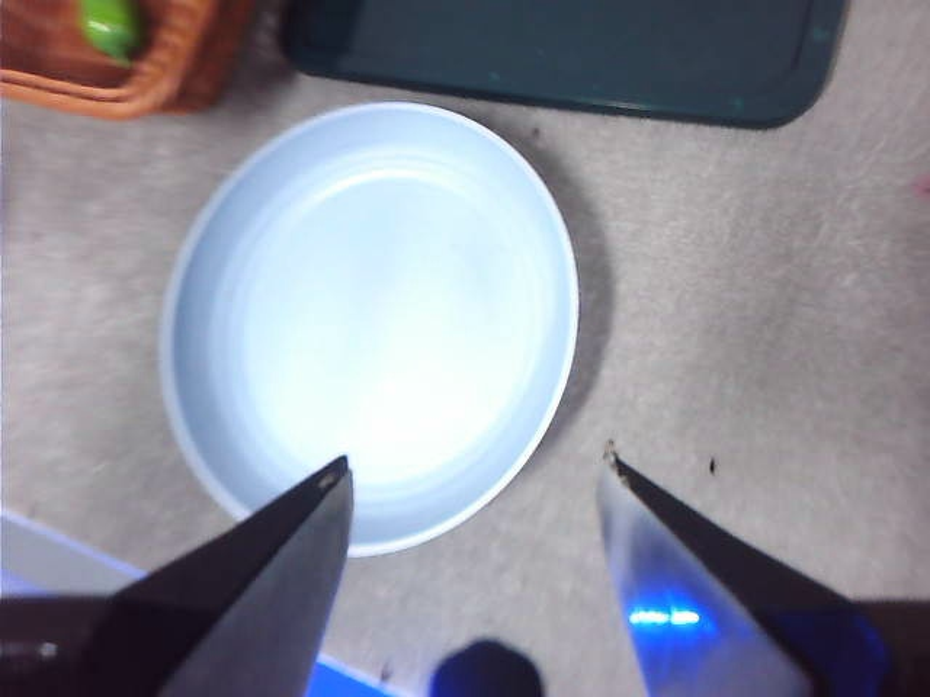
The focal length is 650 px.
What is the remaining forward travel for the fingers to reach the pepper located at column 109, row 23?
28.3 cm
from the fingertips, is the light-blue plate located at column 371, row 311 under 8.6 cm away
no
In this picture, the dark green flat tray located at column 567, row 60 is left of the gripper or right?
right
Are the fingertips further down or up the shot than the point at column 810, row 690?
up
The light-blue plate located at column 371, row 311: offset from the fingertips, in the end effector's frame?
left 5.1 cm; down 2.6 cm; forward 19.4 cm
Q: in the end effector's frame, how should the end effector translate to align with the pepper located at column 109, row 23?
left 19.5 cm; up 10.6 cm
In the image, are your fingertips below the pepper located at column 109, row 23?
yes
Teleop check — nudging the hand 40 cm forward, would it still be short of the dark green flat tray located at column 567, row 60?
no
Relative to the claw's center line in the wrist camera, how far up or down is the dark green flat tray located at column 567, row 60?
up 8.5 cm
